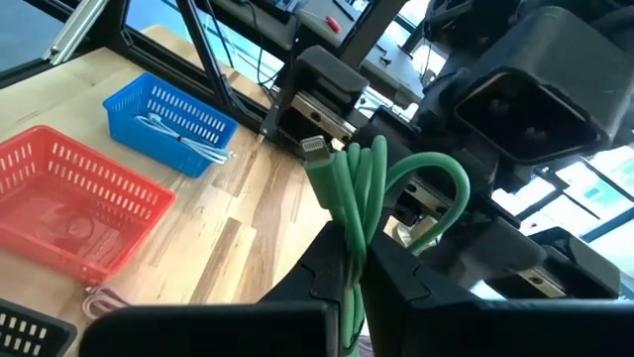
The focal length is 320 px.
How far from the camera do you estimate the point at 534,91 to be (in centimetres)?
11.8

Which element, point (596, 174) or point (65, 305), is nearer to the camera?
point (65, 305)

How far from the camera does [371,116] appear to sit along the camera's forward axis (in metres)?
0.16

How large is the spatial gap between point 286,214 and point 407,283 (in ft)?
1.53

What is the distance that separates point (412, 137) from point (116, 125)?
0.41 m

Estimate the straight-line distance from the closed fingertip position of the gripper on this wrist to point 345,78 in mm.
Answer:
73

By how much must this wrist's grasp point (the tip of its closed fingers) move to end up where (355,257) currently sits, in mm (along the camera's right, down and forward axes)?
(-2, 3, -21)

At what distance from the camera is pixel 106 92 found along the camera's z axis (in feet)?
1.59

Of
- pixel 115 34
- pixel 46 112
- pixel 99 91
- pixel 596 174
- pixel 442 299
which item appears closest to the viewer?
pixel 442 299

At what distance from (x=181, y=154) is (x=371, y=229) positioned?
1.335 feet

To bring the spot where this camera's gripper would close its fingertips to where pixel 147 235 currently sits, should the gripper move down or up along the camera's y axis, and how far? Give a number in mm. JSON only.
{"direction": "down", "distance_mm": 41}

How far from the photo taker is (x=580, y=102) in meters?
0.11

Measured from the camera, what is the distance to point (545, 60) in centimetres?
11.4

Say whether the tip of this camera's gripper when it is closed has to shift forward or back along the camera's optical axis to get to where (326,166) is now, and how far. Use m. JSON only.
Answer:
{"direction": "back", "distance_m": 0.024}

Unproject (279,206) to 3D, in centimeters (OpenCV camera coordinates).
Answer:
(-7.1, 4.6, 52.7)

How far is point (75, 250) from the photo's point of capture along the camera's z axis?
32.3 centimetres

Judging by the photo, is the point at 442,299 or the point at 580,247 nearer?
the point at 442,299

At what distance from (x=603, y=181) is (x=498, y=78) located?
4.78 metres

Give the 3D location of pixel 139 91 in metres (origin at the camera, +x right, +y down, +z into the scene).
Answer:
(-0.268, -0.127, 0.464)

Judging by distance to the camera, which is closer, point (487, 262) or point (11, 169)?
point (487, 262)

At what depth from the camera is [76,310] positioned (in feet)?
0.95

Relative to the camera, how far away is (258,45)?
0.88 metres

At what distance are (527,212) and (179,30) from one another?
318.1 cm

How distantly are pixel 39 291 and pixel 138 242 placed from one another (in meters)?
0.09

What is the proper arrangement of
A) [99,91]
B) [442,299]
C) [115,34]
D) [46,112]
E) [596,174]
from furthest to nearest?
[596,174] > [115,34] > [99,91] > [46,112] > [442,299]

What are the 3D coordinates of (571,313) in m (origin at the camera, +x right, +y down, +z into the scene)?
(0.027, 0.015, 0.035)

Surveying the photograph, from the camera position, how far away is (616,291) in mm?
145
